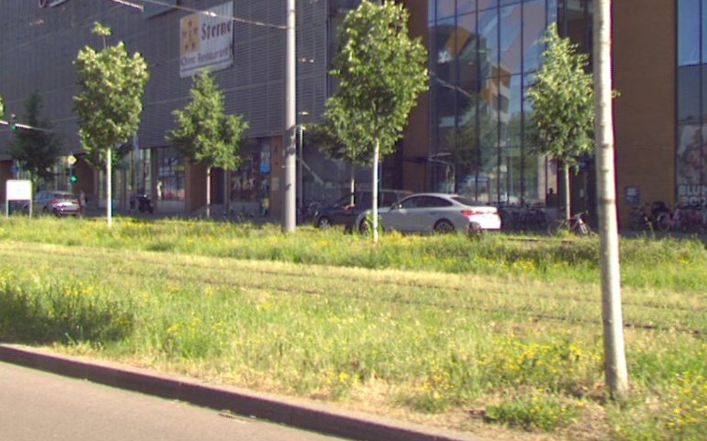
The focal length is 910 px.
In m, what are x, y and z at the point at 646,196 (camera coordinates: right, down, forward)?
(12.48, -1.04, 40.20)

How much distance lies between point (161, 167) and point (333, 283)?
51235mm

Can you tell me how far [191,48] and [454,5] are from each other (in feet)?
72.5

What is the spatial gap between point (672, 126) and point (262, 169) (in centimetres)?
2395

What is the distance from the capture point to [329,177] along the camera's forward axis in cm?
4920

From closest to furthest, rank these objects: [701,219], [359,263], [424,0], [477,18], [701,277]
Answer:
[701,277] < [359,263] < [701,219] < [477,18] < [424,0]

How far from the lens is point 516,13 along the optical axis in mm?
40884

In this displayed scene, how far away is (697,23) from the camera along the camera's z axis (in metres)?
38.3

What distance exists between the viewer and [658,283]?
1535 cm

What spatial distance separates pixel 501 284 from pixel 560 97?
51.0 ft

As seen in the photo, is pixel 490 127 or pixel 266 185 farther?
pixel 266 185

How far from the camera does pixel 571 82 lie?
1243 inches

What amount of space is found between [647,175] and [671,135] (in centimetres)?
198

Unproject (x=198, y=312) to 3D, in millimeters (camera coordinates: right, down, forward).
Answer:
(-1729, 992, 10041)

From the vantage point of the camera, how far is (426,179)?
167 feet

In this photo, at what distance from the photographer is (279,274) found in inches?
679

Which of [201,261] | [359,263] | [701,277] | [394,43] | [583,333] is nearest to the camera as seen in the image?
[583,333]

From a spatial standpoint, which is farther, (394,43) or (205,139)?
(205,139)

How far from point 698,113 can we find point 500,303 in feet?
94.1

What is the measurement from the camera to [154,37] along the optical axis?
65.2m

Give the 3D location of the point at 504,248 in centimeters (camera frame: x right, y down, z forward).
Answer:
(306, 54, 1902)

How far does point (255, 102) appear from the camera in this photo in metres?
54.2

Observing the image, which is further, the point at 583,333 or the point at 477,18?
the point at 477,18
